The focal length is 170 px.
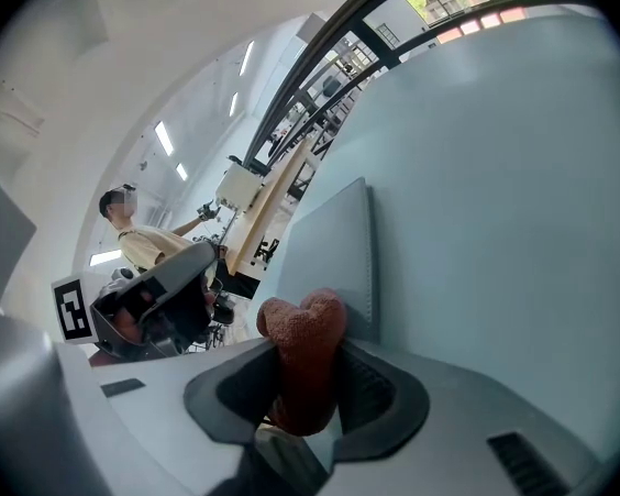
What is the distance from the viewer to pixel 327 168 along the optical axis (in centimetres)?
32.5

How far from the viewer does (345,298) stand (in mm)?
128

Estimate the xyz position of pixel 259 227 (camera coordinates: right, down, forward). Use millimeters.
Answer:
(-243, -103, 782)

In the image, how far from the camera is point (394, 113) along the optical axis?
0.219 meters

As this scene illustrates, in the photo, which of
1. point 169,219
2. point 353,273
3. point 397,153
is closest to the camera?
point 353,273

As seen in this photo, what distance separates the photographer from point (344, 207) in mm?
186

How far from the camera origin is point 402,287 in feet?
0.348

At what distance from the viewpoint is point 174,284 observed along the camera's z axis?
12.5 centimetres

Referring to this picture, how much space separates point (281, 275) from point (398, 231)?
17.0 cm

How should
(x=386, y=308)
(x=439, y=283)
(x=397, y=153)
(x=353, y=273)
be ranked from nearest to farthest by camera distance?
1. (x=439, y=283)
2. (x=386, y=308)
3. (x=353, y=273)
4. (x=397, y=153)

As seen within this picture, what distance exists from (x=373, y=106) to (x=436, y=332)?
442 millimetres

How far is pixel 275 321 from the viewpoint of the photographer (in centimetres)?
9.3

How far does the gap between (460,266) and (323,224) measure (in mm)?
150

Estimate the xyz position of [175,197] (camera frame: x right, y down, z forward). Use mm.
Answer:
(-4319, -1669, 4342)

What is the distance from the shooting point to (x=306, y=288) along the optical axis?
17.7 cm

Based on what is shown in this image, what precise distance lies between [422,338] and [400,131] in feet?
0.809

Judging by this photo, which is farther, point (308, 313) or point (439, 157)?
point (439, 157)

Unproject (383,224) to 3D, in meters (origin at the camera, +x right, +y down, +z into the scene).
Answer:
(0.068, -0.022, 0.147)

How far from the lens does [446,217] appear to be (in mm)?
100

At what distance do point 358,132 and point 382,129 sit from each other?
0.075 m

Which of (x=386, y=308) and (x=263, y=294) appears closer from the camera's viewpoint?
(x=386, y=308)

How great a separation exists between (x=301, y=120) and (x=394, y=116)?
7.700 ft

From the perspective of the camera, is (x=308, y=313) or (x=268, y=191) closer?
(x=308, y=313)
